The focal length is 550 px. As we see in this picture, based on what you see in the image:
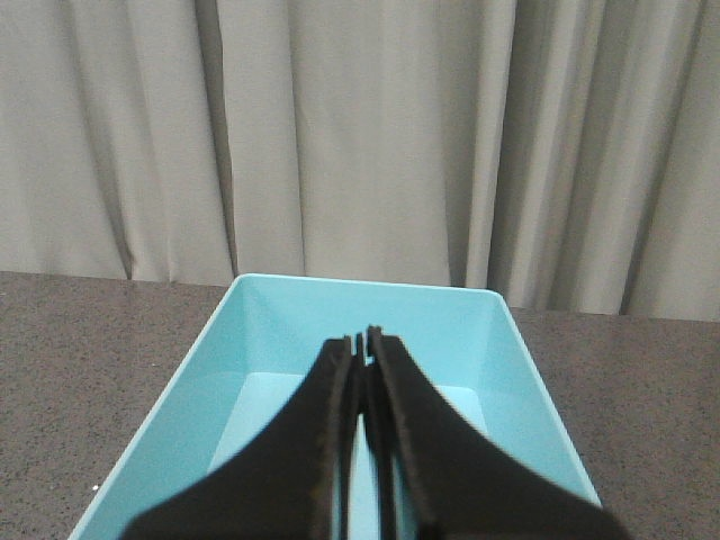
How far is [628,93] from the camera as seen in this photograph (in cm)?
62.3

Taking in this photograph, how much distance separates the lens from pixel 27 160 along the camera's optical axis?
2.184ft

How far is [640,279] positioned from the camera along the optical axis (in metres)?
0.726

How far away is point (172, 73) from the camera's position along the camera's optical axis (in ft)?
1.989

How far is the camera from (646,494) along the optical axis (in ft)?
1.384

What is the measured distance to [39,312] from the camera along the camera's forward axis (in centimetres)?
63.2

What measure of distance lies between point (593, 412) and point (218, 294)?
1.460 ft

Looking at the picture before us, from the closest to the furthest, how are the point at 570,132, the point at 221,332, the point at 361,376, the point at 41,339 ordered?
the point at 361,376 → the point at 221,332 → the point at 41,339 → the point at 570,132

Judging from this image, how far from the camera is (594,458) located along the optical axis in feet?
1.499

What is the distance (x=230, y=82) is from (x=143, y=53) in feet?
0.313

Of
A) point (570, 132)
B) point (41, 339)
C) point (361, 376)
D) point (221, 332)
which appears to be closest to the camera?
point (361, 376)

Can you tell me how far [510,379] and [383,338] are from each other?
332 mm

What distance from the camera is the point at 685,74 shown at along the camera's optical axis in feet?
2.063

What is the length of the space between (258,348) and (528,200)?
1.214 ft

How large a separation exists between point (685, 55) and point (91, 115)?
0.679 metres

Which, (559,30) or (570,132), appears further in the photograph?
(570,132)

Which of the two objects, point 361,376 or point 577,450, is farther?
point 577,450

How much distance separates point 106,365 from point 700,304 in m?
0.701

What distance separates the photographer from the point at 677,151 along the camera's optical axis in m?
0.657

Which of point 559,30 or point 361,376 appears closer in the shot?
point 361,376

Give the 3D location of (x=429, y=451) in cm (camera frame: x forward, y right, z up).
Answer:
(7.3, 0.9, -2.7)

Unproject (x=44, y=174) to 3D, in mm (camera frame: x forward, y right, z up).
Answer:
(672, -382, 85)

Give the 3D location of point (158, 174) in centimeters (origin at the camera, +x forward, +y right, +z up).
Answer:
(67.4, -24.7, 8.5)
